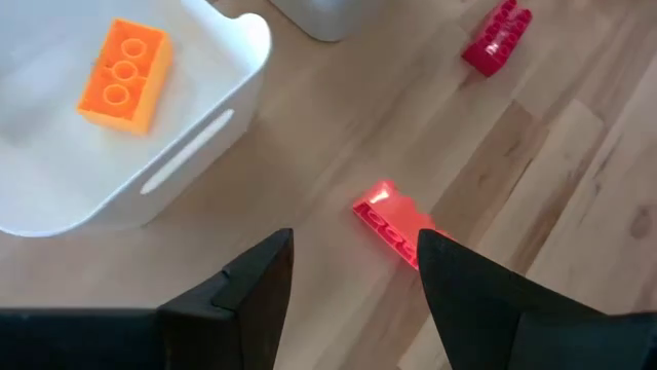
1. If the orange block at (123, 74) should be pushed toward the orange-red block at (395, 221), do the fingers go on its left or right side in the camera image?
left
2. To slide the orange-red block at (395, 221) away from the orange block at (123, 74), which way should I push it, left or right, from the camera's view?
right
